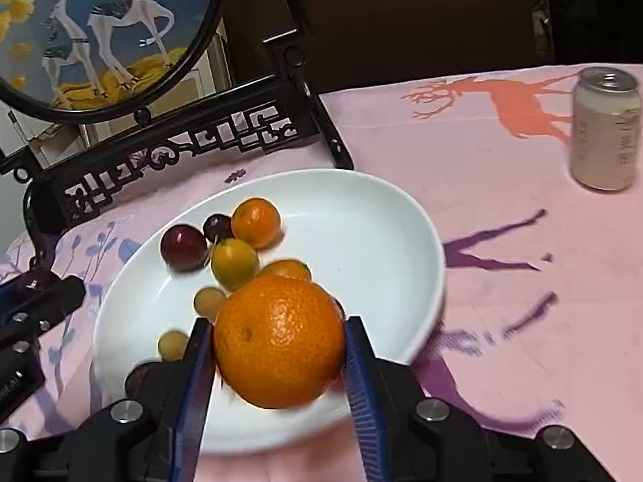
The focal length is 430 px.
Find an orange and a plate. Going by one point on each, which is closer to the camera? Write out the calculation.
Orange: pixel (278, 331), depth ≈ 10.9 cm
Plate: pixel (366, 240), depth ≈ 32.1 cm
Compare the depths: 10.9 < 32.1
Answer: orange
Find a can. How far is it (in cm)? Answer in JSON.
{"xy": [606, 95], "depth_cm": 23.9}
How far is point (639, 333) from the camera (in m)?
0.183
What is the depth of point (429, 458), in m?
0.068
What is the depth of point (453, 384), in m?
0.217
